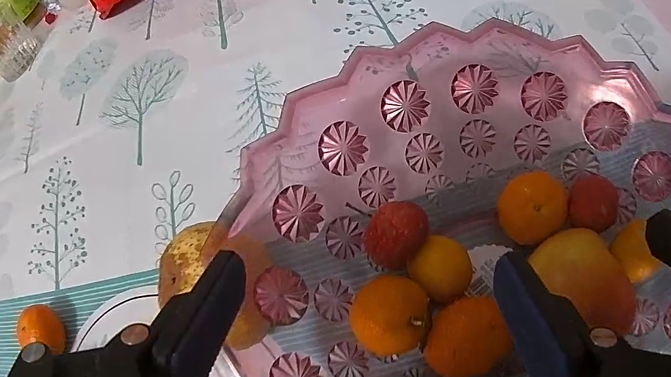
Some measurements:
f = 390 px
What would you say the width of the bumpy red fruit seen at (397, 230) is (inches)? Answer in a sentence.

I'd say 1.1 inches.

Work out how far the orange seen at (390, 316) is from the camera's viewpoint. In inches, please. Answer in a sentence.

It's roughly 6.5 inches from the lens.

